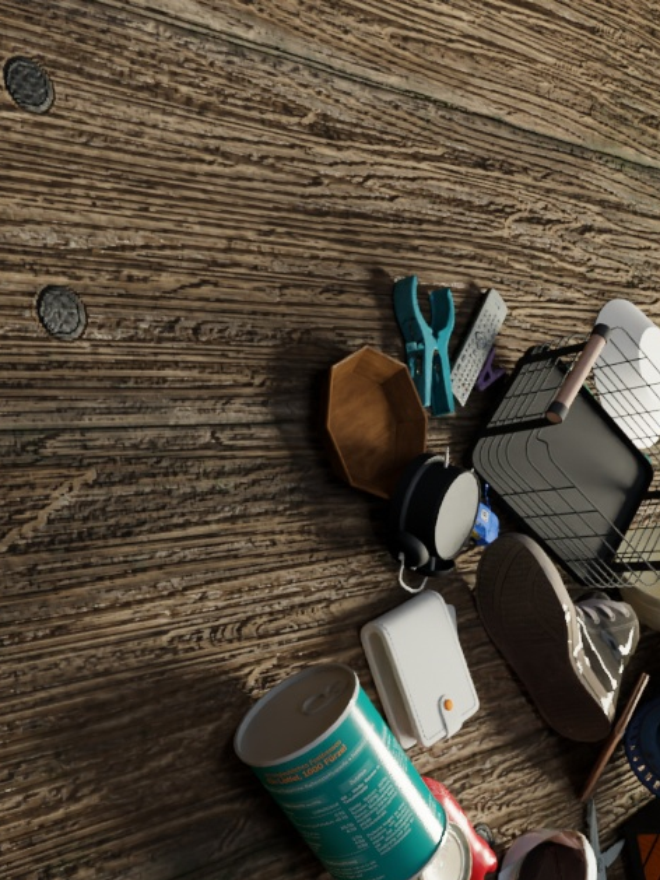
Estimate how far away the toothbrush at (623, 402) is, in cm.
141.0
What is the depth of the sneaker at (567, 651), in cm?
121.9
